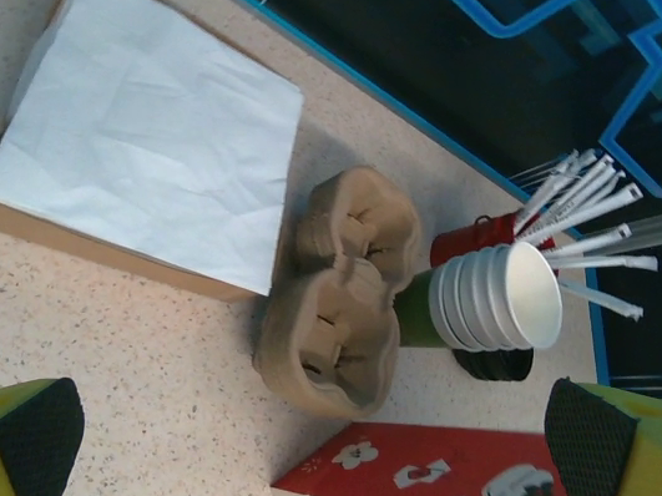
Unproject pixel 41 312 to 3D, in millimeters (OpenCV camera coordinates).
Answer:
(-198, 44, 322)

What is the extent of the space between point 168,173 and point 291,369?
6.50 inches

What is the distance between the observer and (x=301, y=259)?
424 millimetres

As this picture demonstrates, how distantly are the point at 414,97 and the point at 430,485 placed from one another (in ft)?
1.646

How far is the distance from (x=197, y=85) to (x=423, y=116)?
1.338 ft

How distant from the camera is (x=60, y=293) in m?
0.332

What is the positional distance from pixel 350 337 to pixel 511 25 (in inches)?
15.65

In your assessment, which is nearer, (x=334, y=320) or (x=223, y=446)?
(x=223, y=446)

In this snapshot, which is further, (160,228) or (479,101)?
(479,101)

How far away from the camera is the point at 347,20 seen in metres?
0.558

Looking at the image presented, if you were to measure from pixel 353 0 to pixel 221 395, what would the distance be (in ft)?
1.432

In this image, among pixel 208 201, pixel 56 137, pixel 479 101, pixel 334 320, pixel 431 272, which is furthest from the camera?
pixel 479 101

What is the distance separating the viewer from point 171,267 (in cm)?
33.0

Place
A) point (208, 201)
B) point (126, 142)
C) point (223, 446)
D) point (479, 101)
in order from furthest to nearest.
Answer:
point (479, 101) → point (223, 446) → point (208, 201) → point (126, 142)

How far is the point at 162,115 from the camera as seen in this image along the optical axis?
0.351m

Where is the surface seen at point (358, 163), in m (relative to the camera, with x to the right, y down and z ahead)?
(0.032, -0.100, 0.572)

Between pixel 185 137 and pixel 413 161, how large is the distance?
1.192ft

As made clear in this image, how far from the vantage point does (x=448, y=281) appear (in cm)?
43.5

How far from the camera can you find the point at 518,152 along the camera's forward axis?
759 millimetres

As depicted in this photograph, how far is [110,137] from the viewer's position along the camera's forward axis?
1.053ft

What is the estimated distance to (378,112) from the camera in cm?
62.1

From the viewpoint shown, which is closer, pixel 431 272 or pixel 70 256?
pixel 70 256

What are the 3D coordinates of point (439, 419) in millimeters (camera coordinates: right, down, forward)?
(121, 192, 559)
